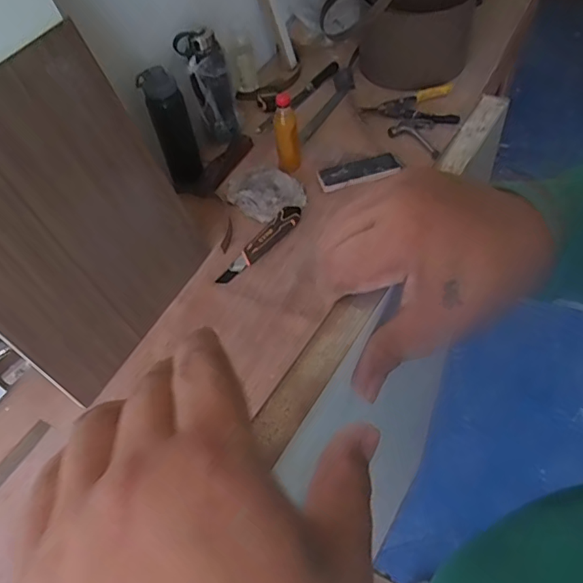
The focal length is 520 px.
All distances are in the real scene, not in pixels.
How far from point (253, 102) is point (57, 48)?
68.1 cm

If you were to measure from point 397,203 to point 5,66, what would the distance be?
0.675 meters

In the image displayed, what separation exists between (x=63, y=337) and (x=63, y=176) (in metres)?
0.246

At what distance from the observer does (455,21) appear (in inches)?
48.40

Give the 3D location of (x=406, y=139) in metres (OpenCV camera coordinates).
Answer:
(0.273, -0.360, 1.222)

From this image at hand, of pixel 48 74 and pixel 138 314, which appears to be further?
pixel 138 314

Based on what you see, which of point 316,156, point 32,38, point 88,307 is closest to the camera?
point 32,38

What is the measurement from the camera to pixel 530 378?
55.69 inches

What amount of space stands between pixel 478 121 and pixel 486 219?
0.128 m

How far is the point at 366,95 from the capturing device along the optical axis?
1362mm

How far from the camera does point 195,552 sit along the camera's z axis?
126mm

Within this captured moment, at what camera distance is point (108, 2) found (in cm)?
105.4

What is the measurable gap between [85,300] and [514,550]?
0.717 m

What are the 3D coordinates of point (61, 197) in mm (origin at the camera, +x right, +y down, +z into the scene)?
(-346, -141, 779)

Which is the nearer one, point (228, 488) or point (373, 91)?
point (228, 488)

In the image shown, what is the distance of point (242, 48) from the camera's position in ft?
4.432

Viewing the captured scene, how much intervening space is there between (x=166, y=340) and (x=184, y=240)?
0.656 feet

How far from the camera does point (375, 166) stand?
3.733 feet

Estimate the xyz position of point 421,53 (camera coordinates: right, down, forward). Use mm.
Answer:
(337, -619, 1343)

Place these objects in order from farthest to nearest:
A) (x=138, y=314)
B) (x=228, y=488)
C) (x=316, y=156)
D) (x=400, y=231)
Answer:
(x=316, y=156), (x=138, y=314), (x=400, y=231), (x=228, y=488)

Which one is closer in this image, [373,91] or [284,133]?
[284,133]

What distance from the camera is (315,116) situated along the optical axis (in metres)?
1.353

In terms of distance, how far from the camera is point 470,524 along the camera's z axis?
133.0 cm
